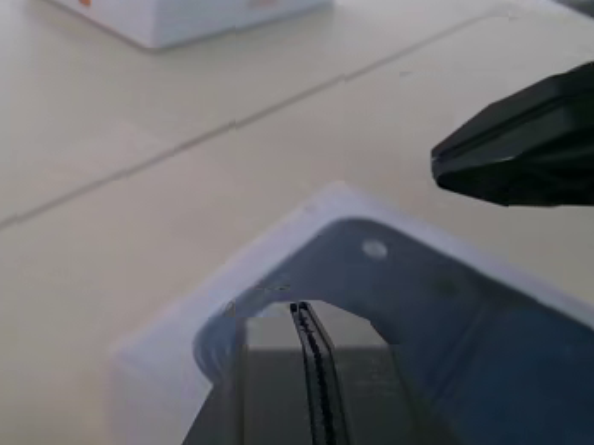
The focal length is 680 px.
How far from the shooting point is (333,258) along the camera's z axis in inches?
6.90

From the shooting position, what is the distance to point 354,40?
0.419m

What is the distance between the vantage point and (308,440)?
0.064m

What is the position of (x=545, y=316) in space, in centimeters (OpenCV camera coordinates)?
(6.2, 2.4, 17.4)

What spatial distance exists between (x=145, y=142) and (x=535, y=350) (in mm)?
164

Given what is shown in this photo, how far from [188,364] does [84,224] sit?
0.090 m

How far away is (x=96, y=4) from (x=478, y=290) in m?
0.247

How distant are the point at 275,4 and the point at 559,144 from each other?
0.934ft

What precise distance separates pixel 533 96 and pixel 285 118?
0.162 metres

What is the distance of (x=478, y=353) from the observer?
0.516 ft

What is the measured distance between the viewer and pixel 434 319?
0.166 m

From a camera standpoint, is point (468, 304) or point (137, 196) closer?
point (468, 304)

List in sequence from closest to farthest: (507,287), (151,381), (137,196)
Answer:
(151,381)
(507,287)
(137,196)

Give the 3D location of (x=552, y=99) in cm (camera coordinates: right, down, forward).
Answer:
(5.5, -2.7, 15.4)

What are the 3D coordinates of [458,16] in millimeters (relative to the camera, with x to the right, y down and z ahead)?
(117, -151, 516)

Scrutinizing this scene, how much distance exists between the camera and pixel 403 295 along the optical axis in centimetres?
17.1

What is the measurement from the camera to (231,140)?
0.910 feet

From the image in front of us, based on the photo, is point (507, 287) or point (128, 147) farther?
point (128, 147)

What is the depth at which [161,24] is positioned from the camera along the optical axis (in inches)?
12.56

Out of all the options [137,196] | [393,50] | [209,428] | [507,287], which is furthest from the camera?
[393,50]

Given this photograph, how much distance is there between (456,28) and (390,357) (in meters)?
0.449

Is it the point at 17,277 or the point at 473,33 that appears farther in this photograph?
the point at 473,33

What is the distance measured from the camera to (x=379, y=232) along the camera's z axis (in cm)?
18.2
